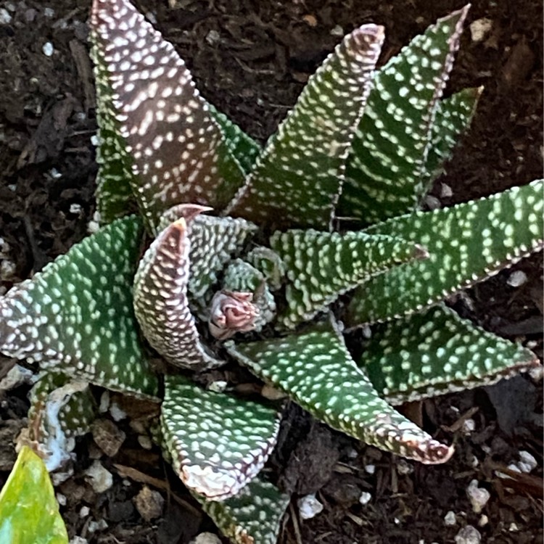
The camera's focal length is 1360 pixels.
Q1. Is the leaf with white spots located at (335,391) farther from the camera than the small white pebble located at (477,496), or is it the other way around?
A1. the small white pebble

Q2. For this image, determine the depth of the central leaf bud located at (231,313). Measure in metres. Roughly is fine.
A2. around 0.22 metres

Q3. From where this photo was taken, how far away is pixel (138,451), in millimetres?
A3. around 253 millimetres

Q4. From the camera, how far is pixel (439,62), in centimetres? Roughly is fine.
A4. around 22 centimetres

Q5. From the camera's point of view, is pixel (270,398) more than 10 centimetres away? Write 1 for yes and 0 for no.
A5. 1

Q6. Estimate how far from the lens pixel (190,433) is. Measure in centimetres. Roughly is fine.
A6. around 21 centimetres

